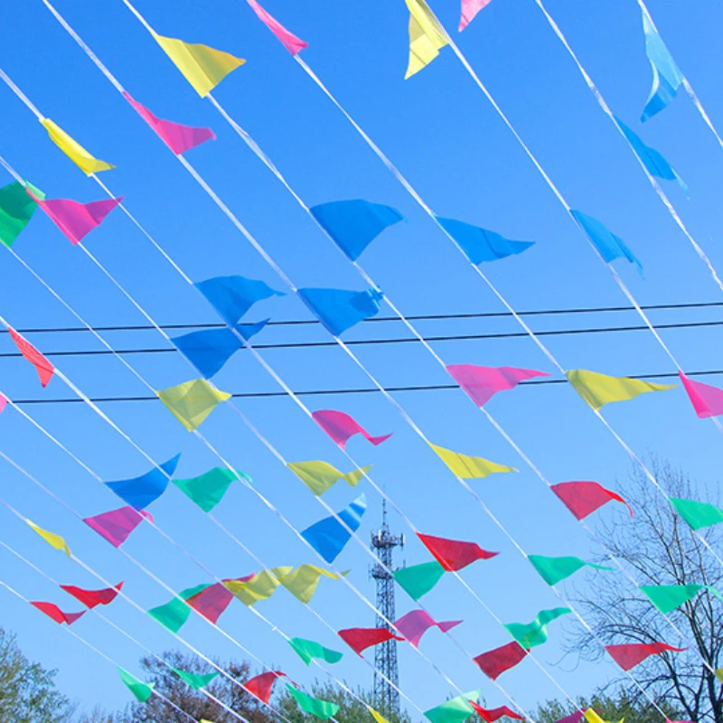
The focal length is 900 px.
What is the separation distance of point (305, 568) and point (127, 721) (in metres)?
21.4

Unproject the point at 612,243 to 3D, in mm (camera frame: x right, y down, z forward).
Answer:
(1204, -566, 4305)

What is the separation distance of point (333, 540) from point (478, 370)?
62.5 inches

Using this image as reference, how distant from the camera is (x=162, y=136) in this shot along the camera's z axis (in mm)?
4023

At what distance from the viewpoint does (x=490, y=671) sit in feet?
18.6

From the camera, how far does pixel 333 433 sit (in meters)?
5.10

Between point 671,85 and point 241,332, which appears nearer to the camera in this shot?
point 671,85

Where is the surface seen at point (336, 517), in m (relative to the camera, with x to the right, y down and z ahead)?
(-0.15, 0.93, 5.36)

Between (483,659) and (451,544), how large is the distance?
0.92 metres

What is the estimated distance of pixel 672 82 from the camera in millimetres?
3854

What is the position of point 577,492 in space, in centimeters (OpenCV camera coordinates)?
(120, 73, 497)

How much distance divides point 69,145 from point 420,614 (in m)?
3.58

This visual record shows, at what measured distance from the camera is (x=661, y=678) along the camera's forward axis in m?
12.6

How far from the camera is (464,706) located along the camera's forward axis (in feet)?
19.6

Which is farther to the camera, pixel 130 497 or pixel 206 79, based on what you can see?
pixel 130 497

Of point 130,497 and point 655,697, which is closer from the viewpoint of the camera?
point 130,497

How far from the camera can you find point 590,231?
4.26 m

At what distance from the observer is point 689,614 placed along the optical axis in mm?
12477

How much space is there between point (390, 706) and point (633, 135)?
61.1 feet

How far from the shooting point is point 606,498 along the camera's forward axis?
494 centimetres

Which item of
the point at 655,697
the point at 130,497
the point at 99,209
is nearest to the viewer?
the point at 99,209

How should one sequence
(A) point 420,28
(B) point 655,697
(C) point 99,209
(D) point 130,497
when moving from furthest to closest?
(B) point 655,697, (D) point 130,497, (C) point 99,209, (A) point 420,28

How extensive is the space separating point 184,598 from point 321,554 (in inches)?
51.5
